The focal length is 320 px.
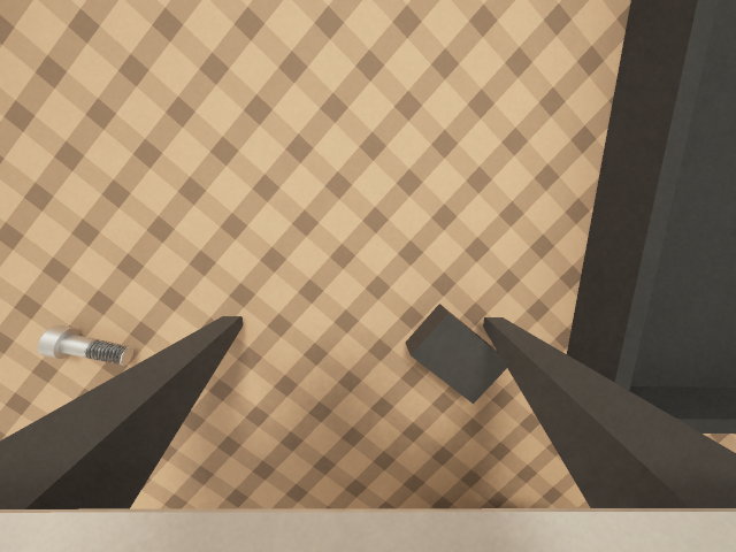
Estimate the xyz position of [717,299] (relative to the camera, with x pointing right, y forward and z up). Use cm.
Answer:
(15.7, 14.5, -1.1)

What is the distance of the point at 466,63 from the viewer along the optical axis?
0.402 ft

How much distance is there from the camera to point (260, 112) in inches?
4.80

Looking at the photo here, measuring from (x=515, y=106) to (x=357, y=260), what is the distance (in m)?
0.087

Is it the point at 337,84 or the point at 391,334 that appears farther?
the point at 391,334

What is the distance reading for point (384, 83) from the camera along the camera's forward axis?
0.401 ft

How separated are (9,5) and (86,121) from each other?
0.136 feet

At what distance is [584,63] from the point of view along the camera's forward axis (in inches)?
4.93

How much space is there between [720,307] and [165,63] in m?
0.252

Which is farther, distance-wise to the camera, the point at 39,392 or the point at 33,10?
the point at 39,392

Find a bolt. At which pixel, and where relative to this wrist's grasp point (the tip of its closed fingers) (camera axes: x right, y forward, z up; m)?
[78,345], offset (-0.111, -0.009, -0.008)

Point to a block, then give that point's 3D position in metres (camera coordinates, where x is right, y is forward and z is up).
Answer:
[455,354], at (0.036, 0.132, -0.032)

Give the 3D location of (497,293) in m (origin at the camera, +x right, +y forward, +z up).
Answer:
(0.057, 0.142, -0.008)

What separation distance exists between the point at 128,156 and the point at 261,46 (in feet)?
0.213

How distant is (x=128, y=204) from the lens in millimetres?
126

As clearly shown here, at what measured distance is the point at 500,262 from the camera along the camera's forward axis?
0.139 meters

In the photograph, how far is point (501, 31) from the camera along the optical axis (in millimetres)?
121

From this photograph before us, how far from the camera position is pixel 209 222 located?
129 mm
